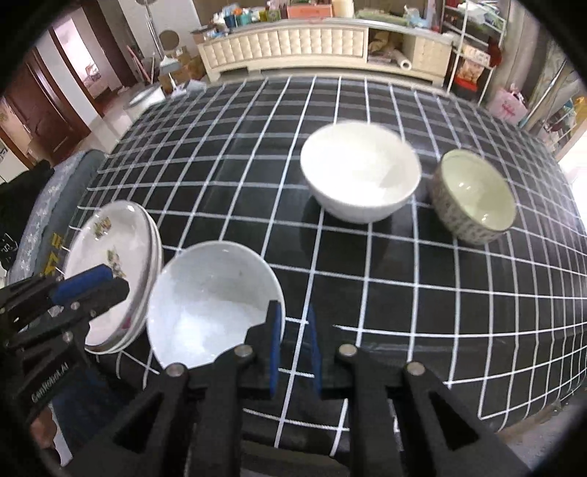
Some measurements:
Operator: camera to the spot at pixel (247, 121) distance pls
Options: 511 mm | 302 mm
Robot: 302 mm
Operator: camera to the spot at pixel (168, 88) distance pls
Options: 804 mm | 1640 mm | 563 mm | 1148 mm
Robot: 1148 mm
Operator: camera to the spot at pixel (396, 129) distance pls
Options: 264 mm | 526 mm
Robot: 264 mm
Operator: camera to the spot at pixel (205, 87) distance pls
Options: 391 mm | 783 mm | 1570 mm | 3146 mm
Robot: 391 mm
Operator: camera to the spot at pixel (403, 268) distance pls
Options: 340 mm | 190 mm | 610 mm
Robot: 190 mm
